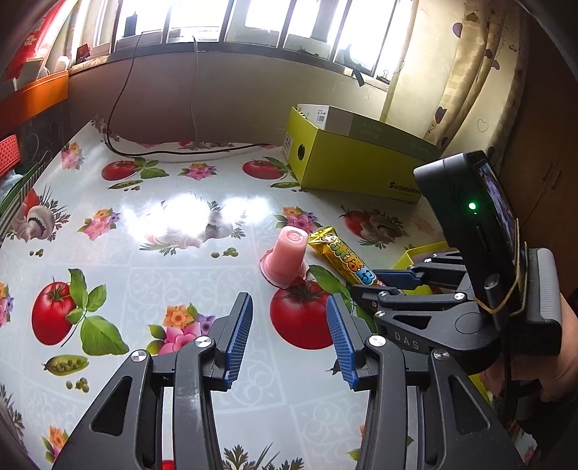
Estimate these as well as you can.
### I'm about to grab the pink jelly cup. How wide is it in centimeters?
5.5 cm

### How far is the pink jelly cup from where the picture was taken in centimeters?
18.6 cm

### please estimate depth for the green box at pixel <324, 160>
In centimeters, please.
30.3 cm

